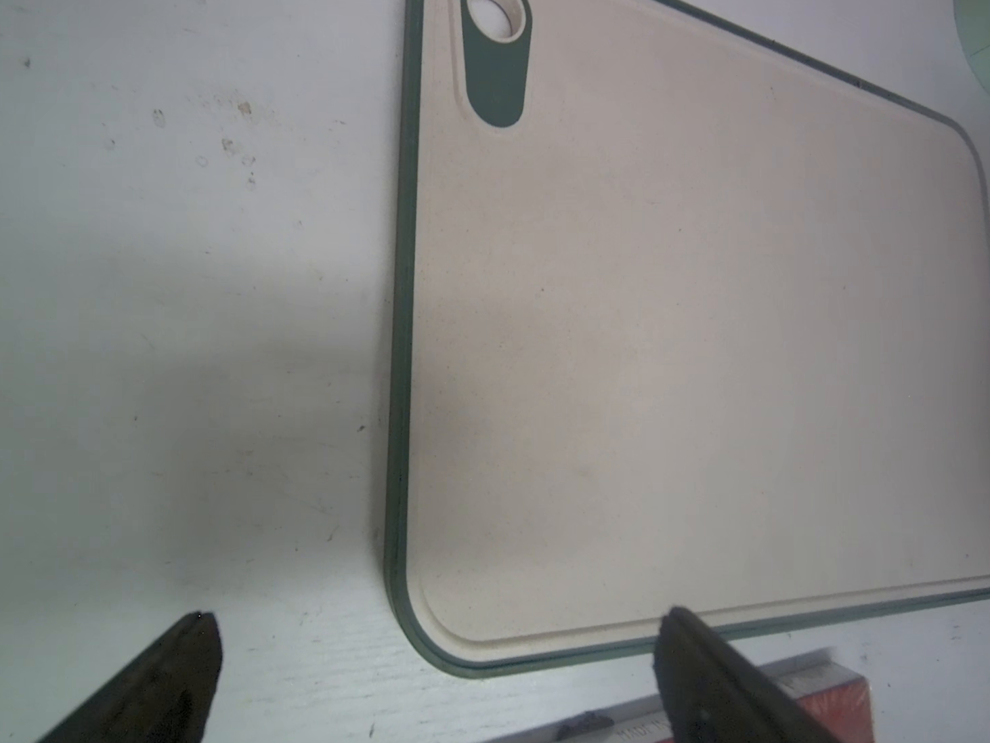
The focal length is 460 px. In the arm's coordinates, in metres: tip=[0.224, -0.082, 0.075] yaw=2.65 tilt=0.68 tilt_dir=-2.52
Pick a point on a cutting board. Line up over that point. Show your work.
Cutting board: at (697, 411)
Spot straight below the gripper: (376, 554)
Gap right in the image ≈ 0.146 m
Gap up in the image ≈ 0.047 m
Image right, in the arm's axes = (cos(yaw), sin(yaw)) = (cos(2.65), sin(2.65)) = (-0.882, 0.472)
Image up, in the arm's axes = (-sin(yaw), cos(yaw)) = (-0.472, -0.882)
Move = gap right · image right + gap up · image up = 0.146 · (-0.882, 0.472) + 0.047 · (-0.472, -0.882) = (-0.151, 0.027) m
New position = tip + move = (0.224, -0.082) + (-0.151, 0.027) = (0.073, -0.055) m
Distance to move = √((-0.151)² + 0.027²) = 0.153 m
Lined up already (within 0.02 m)? 0.153 ≥ 0.02, so no
